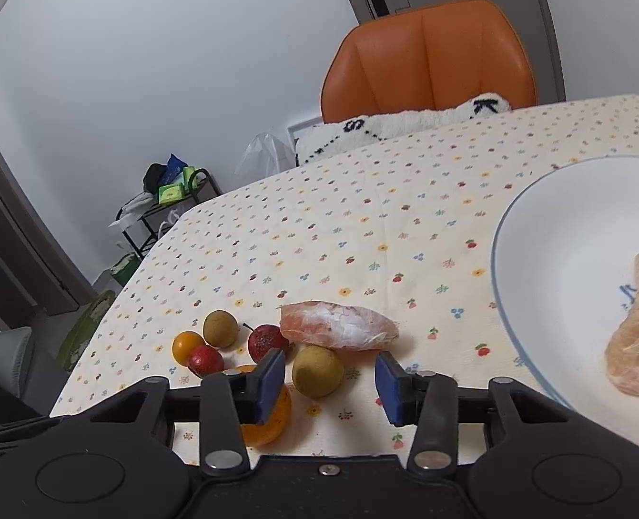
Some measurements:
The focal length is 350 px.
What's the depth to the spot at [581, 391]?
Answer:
about 105 millimetres
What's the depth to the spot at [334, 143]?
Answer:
about 702 millimetres
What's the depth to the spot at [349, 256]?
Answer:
about 266 millimetres
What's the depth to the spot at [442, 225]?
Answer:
about 250 millimetres
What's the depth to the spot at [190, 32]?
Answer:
about 1371 millimetres
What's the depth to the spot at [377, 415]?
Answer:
about 158 millimetres
